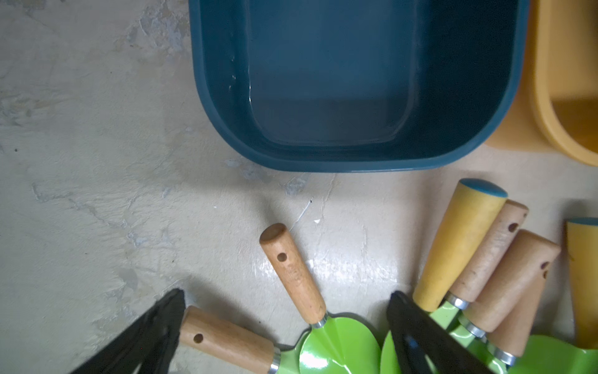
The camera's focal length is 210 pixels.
What's the distance from my viewpoint to the point at 446,105? Report lengths in centimeters. Format: JSON Answer: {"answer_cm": 13.8}
Report the point-to-point distance between the point at 446,105 and the point at 512,188. Report lengths in centimeters. Format: JSON Answer: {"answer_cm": 10.4}
Judge whether the point at 434,301 lies more than 8 cm away from the camera. Format: JSON Answer: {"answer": true}
The point at 196,357 further away than the point at 219,338? Format: JSON Answer: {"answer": true}
Estimate depth: the point at 153,114. Report lengths in centimeters. Format: JSON Answer: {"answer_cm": 17.0}
need distance the point at 153,114 to the point at 219,338
Report lengths in centimeters. Format: JSON Answer: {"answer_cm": 17.3}
